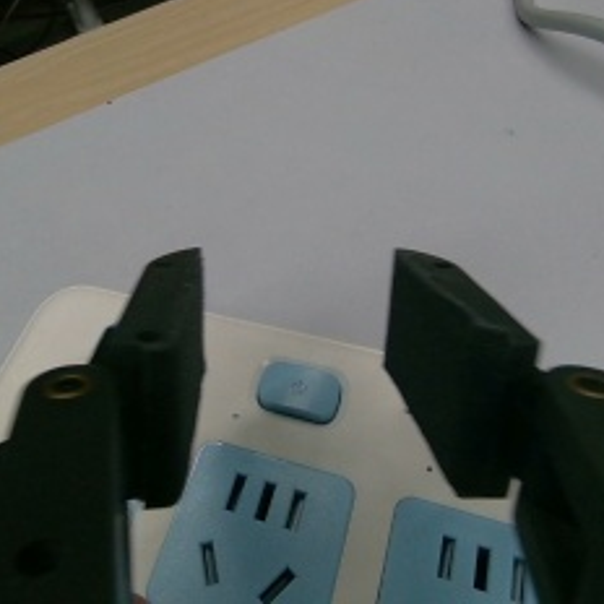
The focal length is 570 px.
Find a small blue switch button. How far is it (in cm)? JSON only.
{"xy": [300, 391], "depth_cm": 12.7}
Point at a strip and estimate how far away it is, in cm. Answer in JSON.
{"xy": [368, 430], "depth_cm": 12.1}
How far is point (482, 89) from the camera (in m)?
0.221
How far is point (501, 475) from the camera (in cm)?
8.1
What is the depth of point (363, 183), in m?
0.201
